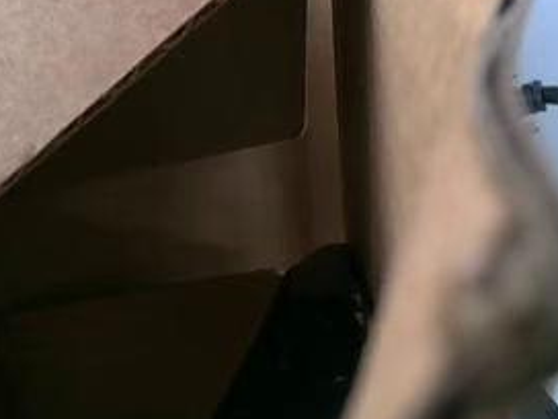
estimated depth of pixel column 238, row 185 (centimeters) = 14
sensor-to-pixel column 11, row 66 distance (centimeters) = 6
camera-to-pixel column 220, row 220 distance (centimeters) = 14
